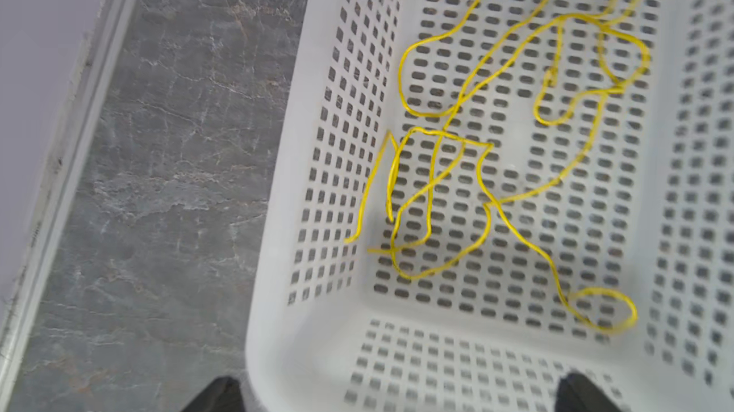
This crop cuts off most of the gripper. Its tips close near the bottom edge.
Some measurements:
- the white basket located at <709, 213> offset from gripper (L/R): 18cm right
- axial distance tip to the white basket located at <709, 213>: 12cm
